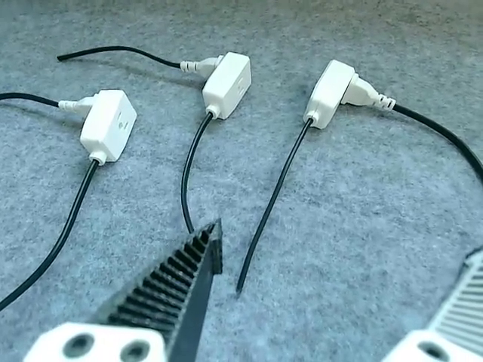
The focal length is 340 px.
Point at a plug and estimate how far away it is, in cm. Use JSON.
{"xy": [111, 117], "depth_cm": 24.0}
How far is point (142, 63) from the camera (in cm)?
31.6
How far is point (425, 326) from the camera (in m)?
0.181
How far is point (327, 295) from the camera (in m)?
0.193
